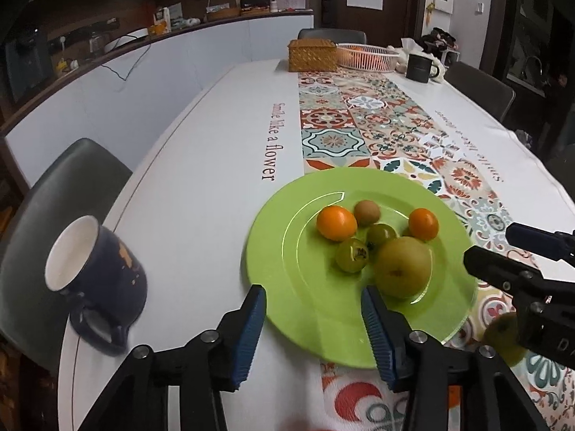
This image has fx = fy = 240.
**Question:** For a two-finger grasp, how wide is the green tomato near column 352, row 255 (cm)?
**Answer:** About 2.8 cm across.

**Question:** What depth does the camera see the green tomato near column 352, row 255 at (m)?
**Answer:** Roughly 0.197 m from the viewpoint.

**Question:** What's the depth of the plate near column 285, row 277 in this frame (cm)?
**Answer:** It's about 20.0 cm away.

